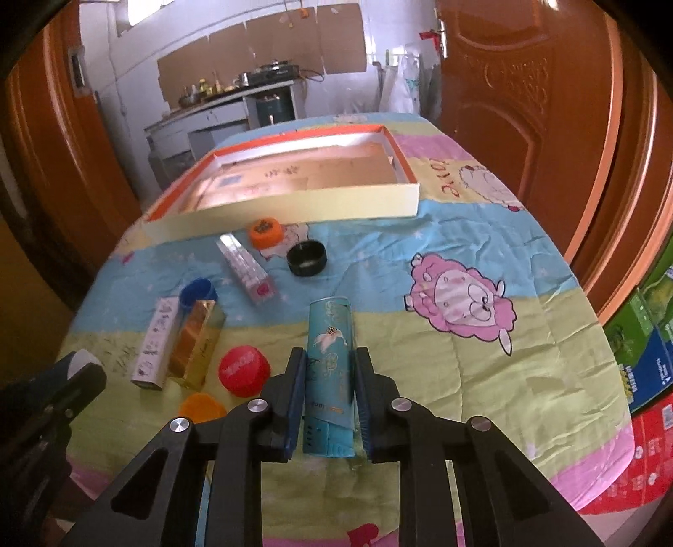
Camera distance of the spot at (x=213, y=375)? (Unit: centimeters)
about 14.7 centimeters
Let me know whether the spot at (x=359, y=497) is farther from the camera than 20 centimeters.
no
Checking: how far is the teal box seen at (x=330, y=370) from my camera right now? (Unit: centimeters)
about 11.3 centimeters
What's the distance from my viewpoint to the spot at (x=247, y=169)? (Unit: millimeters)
about 340 millimeters
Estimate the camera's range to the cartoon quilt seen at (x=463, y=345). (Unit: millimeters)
about 139 millimeters
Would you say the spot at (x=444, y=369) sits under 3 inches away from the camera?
no
